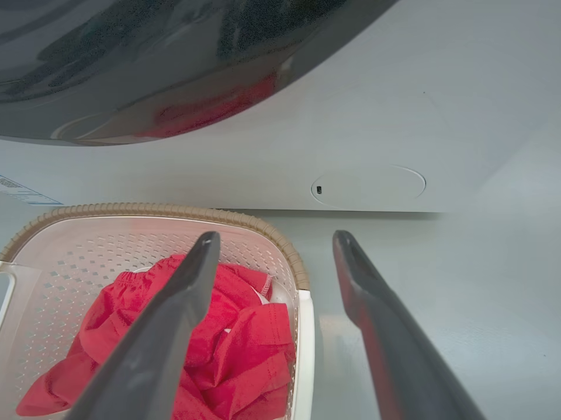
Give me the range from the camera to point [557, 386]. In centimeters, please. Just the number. 25.2
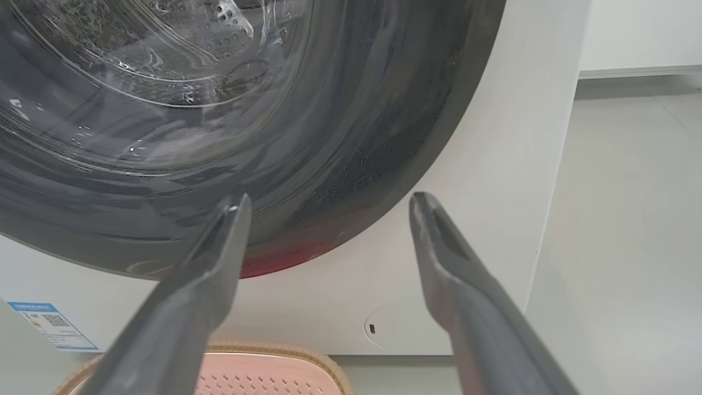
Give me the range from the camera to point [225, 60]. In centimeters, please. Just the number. 29.9
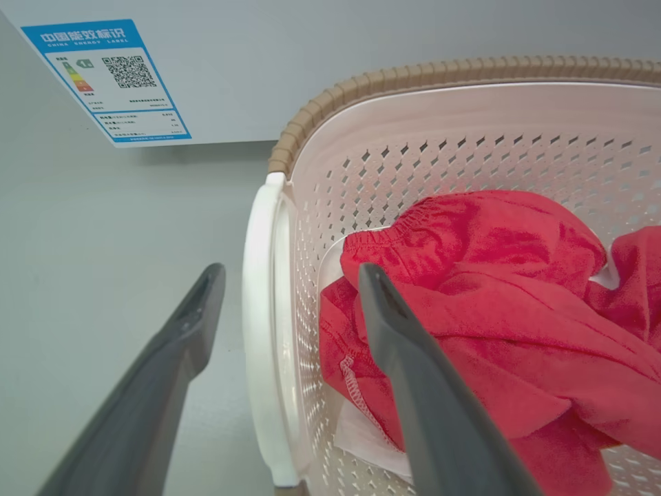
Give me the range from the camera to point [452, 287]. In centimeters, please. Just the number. 18.5
